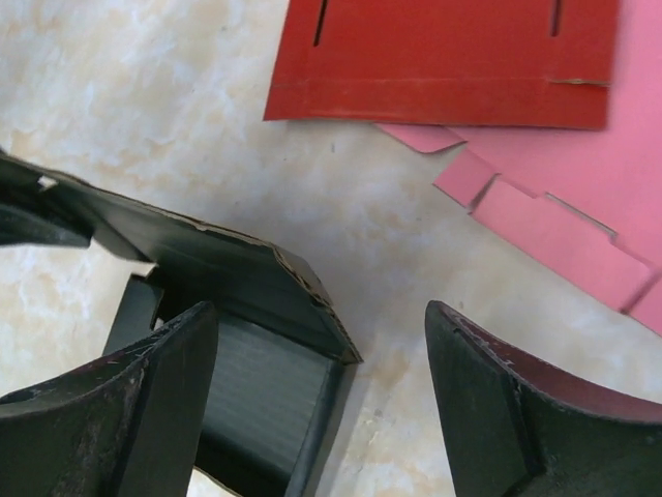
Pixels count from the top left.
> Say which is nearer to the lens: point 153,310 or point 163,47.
point 153,310
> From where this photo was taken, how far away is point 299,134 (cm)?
26.7
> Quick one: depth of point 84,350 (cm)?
29.8
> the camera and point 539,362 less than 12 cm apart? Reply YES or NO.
YES
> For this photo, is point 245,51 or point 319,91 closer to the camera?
point 319,91
